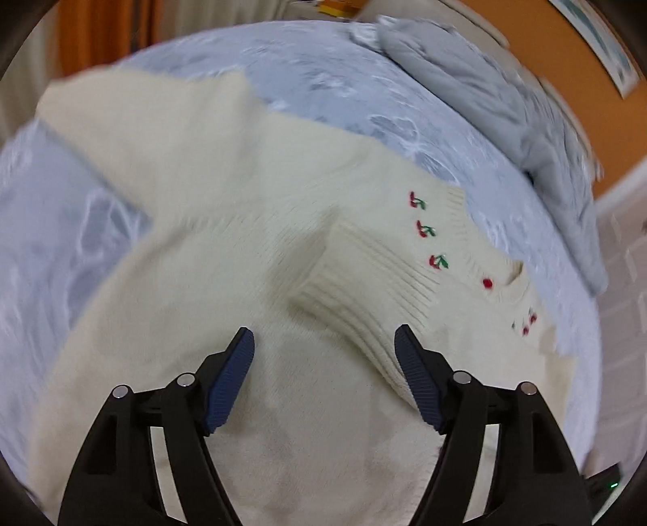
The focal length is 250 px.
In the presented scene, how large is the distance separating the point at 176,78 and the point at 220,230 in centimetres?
23.3

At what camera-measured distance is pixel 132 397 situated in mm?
56

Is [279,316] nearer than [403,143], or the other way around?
[279,316]

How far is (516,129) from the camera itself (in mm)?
528

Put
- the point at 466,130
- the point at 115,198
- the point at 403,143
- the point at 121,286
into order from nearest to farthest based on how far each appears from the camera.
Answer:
the point at 121,286 → the point at 115,198 → the point at 403,143 → the point at 466,130

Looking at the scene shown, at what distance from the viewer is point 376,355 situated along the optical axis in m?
0.14

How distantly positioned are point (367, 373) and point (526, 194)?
69.3cm

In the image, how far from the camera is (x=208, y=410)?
60mm

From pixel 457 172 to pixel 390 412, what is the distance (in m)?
0.34

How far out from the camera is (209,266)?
0.436ft

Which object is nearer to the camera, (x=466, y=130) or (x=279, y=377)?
(x=279, y=377)

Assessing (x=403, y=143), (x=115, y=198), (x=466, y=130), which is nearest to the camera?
(x=115, y=198)

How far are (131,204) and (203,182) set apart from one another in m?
0.06

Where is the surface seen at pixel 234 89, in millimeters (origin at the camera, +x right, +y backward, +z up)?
(-79, -172, 156)

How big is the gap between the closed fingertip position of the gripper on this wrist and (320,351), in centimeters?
1.5

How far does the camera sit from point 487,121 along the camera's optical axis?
50.5 cm

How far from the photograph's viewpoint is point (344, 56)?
1.283ft

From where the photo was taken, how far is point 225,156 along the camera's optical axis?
174 millimetres

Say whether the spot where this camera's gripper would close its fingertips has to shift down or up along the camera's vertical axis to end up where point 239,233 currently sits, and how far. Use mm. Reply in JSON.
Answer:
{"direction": "up", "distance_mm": 54}

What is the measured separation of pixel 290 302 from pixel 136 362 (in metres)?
0.09

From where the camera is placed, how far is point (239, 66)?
24.4 cm

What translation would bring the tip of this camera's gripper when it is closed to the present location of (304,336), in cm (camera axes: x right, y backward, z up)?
(-1.0, -0.4, -0.5)

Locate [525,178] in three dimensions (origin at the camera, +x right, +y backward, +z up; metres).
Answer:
(0.663, -0.576, 0.279)

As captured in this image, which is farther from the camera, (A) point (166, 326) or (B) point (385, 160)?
(B) point (385, 160)

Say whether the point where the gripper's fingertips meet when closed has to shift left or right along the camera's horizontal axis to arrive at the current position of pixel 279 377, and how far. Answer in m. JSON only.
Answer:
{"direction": "left", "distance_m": 0.023}

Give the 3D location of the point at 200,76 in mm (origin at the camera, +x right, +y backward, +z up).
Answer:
(-147, -210, 226)

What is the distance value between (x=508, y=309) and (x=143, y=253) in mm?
355
